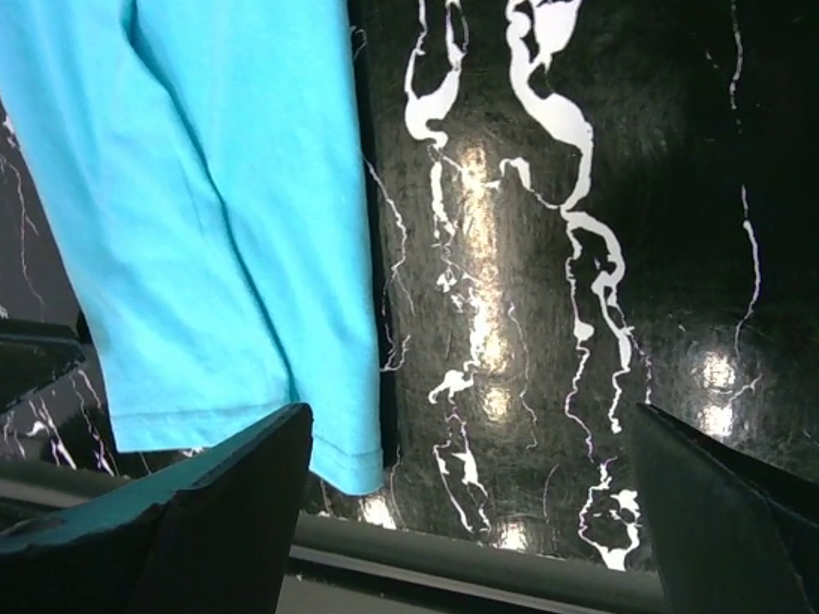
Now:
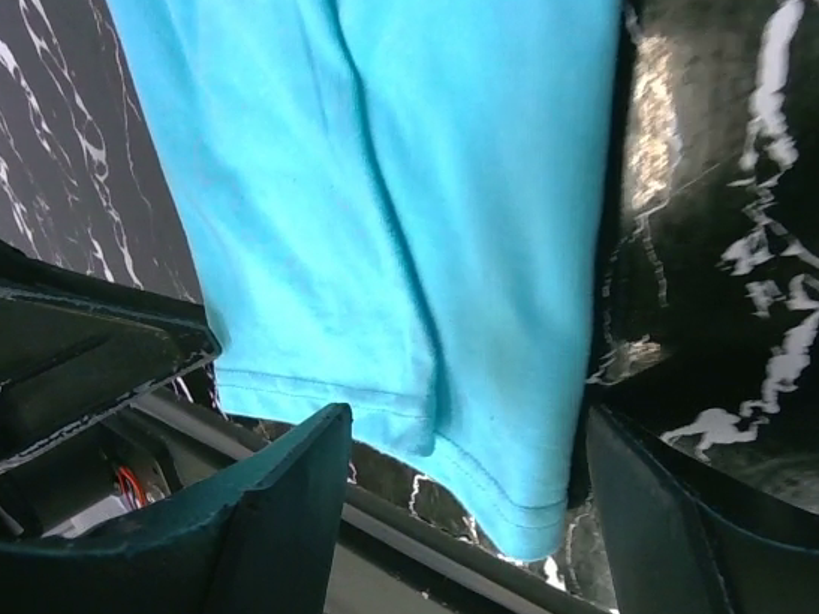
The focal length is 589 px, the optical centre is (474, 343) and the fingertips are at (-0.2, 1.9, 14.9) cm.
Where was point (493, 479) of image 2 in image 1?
[333, 446]
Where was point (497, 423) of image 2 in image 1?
[332, 406]
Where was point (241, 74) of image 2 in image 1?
[136, 200]
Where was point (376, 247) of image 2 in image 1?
[241, 305]
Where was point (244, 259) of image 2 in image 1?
[138, 327]
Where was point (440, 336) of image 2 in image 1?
[288, 358]
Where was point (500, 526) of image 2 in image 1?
[341, 474]
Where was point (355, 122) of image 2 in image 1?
[222, 227]
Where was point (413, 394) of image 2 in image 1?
[275, 401]
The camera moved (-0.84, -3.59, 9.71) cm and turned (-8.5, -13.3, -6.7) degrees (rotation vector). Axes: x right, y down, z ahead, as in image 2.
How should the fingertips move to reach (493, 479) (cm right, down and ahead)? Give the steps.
Same point in image 1: (333, 446)
Lens distortion: small
Without the rotation = (333, 446) rotated by (8.5, 13.3, 6.7) degrees = (468, 347)
Parallax in y = 347 − 479 = -132 px
Pixels from centre = 347 − 343 = 4 px
Depth = (focal length × move down − pixels from centre × move ahead) / parallax = (589 × (-3.59) − 4 × 9.71) / (-132) = (-2114.51 − 38.84) / (-132) = -2153.35 / (-132) = 16.3 cm
Right of the camera = (x − centre x) × depth / focal length = (493 − 474) × 16.3 / 589 = 0.5 cm
Down from the camera = (y − centre y) × depth / focal length = (479 − 343) × 16.3 / 589 = 3.8 cm
From the fingertips = (right, down, depth) − fingertips = (0.5, 3.8, 16.3) − (-0.2, 1.9, 14.9) = (0.7, 1.9, 1.4) cm
Between the fingers? no
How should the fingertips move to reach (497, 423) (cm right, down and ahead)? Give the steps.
Same point in image 1: (332, 406)
Lens distortion: small
Without the rotation = (332, 406) rotated by (8.5, 13.3, 6.7) degrees = (470, 309)
Parallax in y = 309 − 423 = -114 px
Pixels from centre = 309 − 343 = -34 px
Depth = (focal length × move down − pixels from centre × move ahead) / parallax = (589 × (-3.59) − (-34) × 9.71) / (-114) = (-2114.51 − (-330.14)) / (-114) = -1784.37 / (-114) = 15.7 cm
Right of the camera = (x − centre x) × depth / focal length = (497 − 474) × 15.7 / 589 = 0.6 cm
Down from the camera = (y − centre y) × depth / focal length = (423 − 343) × 15.7 / 589 = 2.1 cm
From the fingertips = (right, down, depth) − fingertips = (0.6, 2.1, 15.7) − (-0.2, 1.9, 14.9) = (0.8, 0.2, 0.8) cm
Between the fingers? yes
